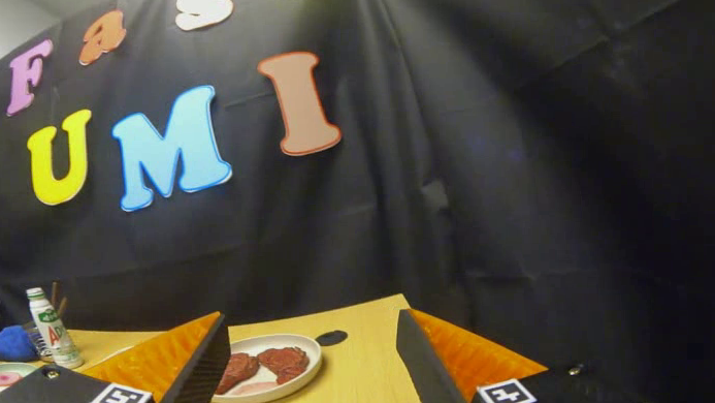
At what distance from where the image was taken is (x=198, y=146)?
1.971 ft

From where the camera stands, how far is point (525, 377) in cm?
7.3

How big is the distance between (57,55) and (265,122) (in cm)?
71.2

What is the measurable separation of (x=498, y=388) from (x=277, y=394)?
1.017 feet

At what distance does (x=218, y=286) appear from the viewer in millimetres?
602

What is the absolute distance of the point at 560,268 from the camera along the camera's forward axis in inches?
18.99

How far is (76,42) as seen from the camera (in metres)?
0.575

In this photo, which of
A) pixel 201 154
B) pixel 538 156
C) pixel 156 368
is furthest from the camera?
pixel 201 154

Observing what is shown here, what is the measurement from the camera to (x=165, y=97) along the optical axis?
23.51 inches

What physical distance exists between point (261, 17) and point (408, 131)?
0.427m

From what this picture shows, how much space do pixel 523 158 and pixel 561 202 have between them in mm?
107

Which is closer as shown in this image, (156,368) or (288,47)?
(156,368)

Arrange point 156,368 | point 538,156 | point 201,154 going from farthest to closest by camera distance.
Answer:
1. point 201,154
2. point 538,156
3. point 156,368

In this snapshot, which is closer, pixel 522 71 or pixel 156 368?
pixel 156 368

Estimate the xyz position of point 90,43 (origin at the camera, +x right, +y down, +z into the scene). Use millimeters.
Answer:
(-691, -472, 583)

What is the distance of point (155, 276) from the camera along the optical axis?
58.9 centimetres

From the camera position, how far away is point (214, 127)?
604mm

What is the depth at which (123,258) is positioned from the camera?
58.4cm

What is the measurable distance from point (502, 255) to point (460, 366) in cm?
50.4

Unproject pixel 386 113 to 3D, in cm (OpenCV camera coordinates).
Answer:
(5.8, -19.1, 62.3)

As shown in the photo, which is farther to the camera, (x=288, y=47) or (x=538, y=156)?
(x=288, y=47)

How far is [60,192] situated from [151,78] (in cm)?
39.1

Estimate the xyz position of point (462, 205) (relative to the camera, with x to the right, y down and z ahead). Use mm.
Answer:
(191, 9, 593)
